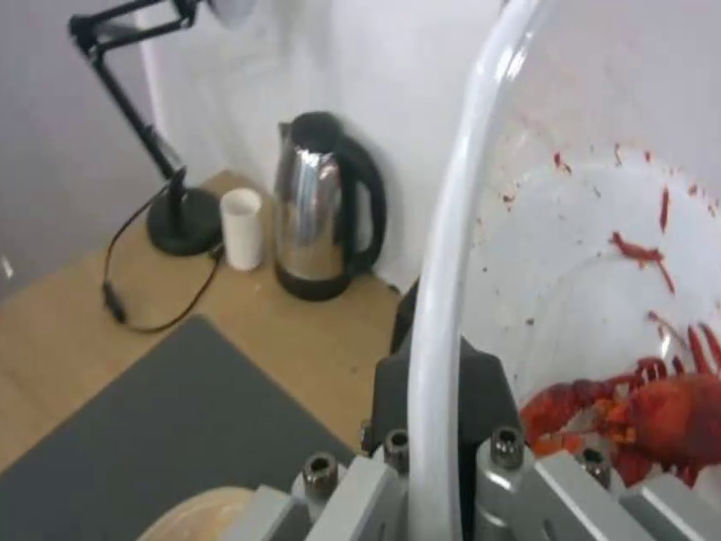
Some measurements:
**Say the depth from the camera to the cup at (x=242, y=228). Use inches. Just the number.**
28.6

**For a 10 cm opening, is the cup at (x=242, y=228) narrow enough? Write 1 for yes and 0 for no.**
1

